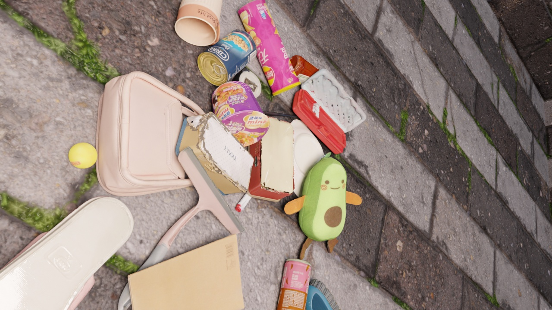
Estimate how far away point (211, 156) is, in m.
0.699
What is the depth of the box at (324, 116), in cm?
100.0
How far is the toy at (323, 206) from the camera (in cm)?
90.5
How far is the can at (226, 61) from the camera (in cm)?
82.4
